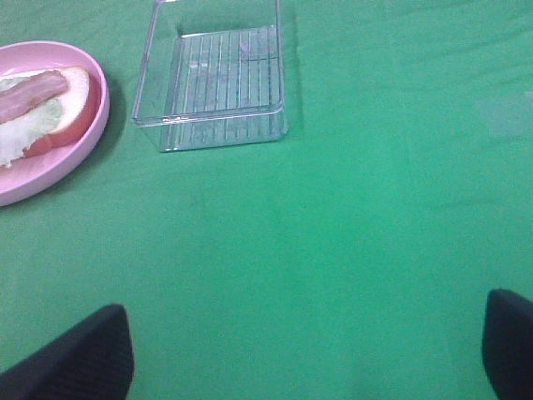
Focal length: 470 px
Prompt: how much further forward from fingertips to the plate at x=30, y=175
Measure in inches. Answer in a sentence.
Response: Along the gripper's pointing direction, the plate at x=30, y=175 lies ahead of the fingertips by 12.3 in.

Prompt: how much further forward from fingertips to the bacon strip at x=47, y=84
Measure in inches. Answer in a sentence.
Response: Along the gripper's pointing direction, the bacon strip at x=47, y=84 lies ahead of the fingertips by 14.6 in.

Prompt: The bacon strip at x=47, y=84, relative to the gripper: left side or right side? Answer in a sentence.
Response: The bacon strip at x=47, y=84 is positioned to the gripper's left.

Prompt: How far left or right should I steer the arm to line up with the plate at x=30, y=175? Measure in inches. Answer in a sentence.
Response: The left/right displacement of the plate at x=30, y=175 relative to the tool tip is 9.3 in left.

